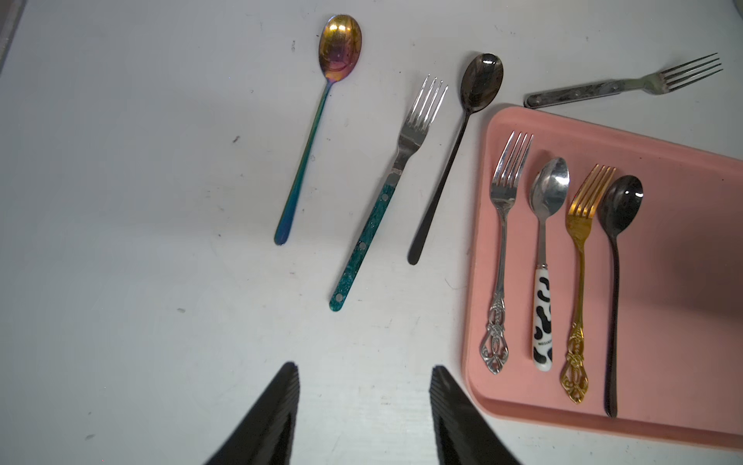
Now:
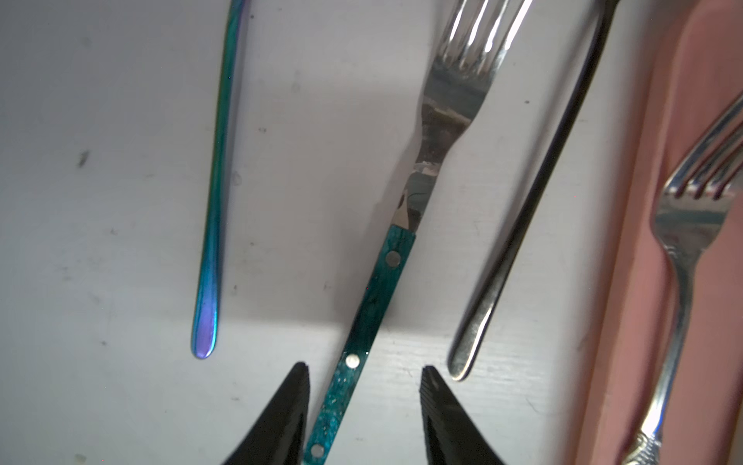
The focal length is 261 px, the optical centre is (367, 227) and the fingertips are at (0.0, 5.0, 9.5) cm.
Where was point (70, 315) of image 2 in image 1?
[203, 217]
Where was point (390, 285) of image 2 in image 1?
[383, 210]
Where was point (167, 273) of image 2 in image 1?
[268, 198]
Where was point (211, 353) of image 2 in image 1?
[283, 244]
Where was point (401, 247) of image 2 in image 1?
[389, 192]
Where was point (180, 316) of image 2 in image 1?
[269, 222]
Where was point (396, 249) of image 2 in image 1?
[386, 193]
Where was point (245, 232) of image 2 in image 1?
[312, 183]
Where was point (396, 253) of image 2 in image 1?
[386, 195]
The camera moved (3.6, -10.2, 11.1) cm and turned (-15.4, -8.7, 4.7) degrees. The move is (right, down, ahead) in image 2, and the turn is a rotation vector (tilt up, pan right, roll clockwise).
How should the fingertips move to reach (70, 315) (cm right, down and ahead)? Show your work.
Same point in image 1: (203, 217)
Lens distortion: small
Without the rotation = (203, 217) rotated by (15.4, 8.7, -4.7) degrees = (246, 160)
Shift in x = 246 - 70 = 176 px
Pixels from centre = 246 - 367 = -121 px
Depth = (focal length * move right - pixels from centre * move ahead) / shift = (261 * 3.6 - (-121) * 11.1) / 176 = (939.6 - (-1343.1)) / 176 = 2282.7 / 176 = 13.0 cm
Right of the camera ≈ -14.8 cm
Down from the camera ≈ 4.1 cm
From the fingertips = (right, down, depth) - fingertips = (-14.8, 4.1, 13.0) - (0.0, 5.0, 9.5) = (-14.8, -0.9, 3.5) cm
If I closed now, would that point be between the fingertips? no
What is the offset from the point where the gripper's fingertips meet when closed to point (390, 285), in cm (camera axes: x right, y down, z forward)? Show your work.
Same point in image 1: (383, 210)
Lens distortion: small
Without the rotation = (383, 210) rotated by (15.4, 8.7, -4.7) degrees = (421, 132)
Shift in y = 132 - 285 = -153 px
Pixels from centre = 132 - 227 = -95 px
Depth = (focal length * move down - pixels from centre * move ahead) / shift = (261 * (-10.2) - (-95) * 11.1) / (-153) = (-2662.2 - (-1054.5)) / (-153) = -1607.7 / (-153) = 10.5 cm
Right of the camera = (x - centre x) * depth / focal length = (390 - 367) * 10.5 / 261 = 0.9 cm
Down from the camera = (y - centre y) * depth / focal length = (285 - 227) * 10.5 / 261 = 2.3 cm
From the fingertips = (right, down, depth) - fingertips = (0.9, 2.3, 10.5) - (0.0, 5.0, 9.5) = (0.9, -2.7, 1.0) cm
If I closed now, would that point be between the fingertips? no
